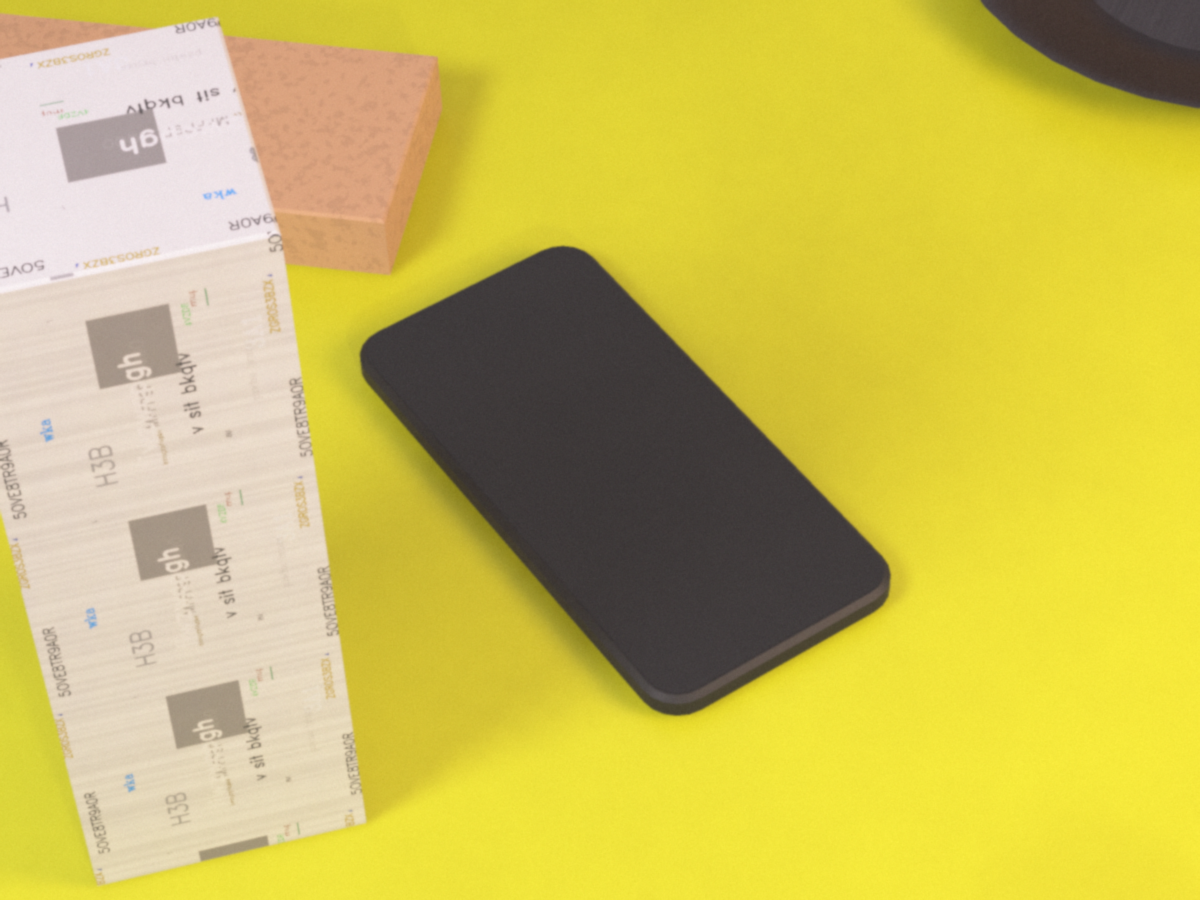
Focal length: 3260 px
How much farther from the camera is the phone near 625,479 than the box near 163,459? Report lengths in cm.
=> 17.2 centimetres.
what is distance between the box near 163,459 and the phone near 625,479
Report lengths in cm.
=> Around 19.8 centimetres.
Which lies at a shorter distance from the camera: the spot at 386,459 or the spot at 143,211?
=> The spot at 143,211 is closer.
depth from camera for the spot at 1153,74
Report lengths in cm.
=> Estimated at 94.2 centimetres.
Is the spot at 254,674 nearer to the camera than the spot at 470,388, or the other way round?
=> That would be the spot at 254,674.
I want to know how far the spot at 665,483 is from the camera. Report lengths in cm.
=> Its depth is about 85.0 centimetres.
